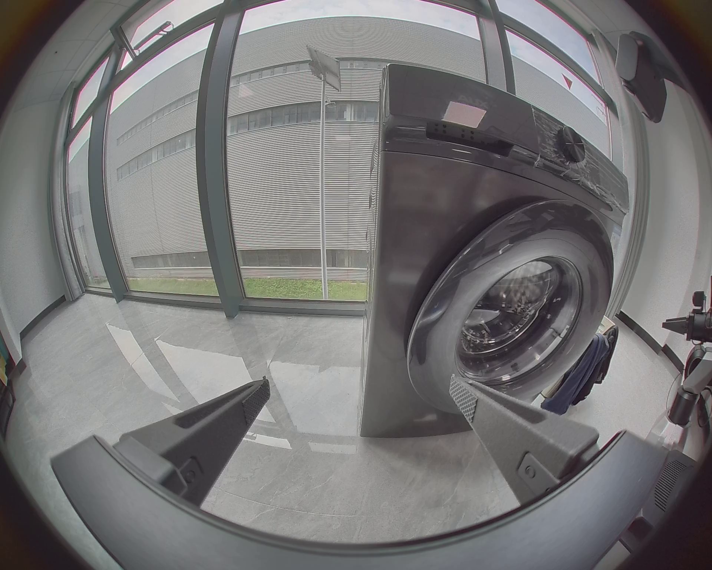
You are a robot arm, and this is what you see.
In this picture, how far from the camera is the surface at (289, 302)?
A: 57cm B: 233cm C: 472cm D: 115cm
D: 115cm
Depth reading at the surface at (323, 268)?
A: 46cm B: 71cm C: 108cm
C: 108cm
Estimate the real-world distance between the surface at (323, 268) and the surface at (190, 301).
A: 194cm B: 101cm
B: 101cm
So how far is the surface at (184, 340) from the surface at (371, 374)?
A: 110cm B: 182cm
A: 110cm
